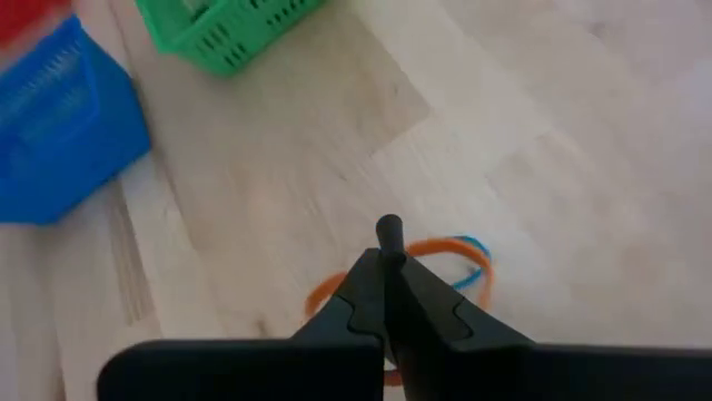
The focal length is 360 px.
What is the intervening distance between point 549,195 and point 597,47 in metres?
0.090

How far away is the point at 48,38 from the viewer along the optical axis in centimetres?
28.2

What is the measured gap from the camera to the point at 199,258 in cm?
25.3

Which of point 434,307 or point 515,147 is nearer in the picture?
point 434,307

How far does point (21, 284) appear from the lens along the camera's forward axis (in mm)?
309

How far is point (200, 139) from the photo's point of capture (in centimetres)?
28.2

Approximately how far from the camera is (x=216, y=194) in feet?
0.862

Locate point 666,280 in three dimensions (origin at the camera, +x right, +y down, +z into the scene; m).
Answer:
(0.141, 0.035, 0.162)

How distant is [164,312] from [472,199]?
22.1 centimetres

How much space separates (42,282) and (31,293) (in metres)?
0.014

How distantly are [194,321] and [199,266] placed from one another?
0.036 m

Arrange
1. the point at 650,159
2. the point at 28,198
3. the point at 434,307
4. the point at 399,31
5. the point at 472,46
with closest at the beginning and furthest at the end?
the point at 434,307 → the point at 650,159 → the point at 472,46 → the point at 399,31 → the point at 28,198

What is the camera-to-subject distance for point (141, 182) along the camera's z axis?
0.292 metres

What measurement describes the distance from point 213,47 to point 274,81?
4.7 centimetres

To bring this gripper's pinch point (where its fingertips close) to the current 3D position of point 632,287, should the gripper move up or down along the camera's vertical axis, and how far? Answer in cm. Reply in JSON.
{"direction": "down", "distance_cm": 2.1}

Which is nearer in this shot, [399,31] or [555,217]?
[555,217]

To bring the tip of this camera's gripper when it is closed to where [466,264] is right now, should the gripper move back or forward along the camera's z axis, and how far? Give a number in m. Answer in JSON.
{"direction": "forward", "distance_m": 0.084}

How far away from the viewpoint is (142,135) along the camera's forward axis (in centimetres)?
29.0

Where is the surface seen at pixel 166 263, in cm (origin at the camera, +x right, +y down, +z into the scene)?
(-13.9, 4.4, 26.2)

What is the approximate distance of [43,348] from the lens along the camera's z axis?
281 mm

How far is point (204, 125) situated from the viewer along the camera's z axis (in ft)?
0.932

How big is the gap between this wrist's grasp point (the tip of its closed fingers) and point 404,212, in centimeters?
10.5

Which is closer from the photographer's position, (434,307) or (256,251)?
(434,307)

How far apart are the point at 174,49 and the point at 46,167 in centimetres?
12.8

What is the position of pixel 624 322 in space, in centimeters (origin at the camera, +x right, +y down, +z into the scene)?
(12.3, 5.5, 16.3)

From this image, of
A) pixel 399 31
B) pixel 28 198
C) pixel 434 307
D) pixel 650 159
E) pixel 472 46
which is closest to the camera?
pixel 434 307

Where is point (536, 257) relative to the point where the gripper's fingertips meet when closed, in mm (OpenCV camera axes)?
(81, 9, 73)
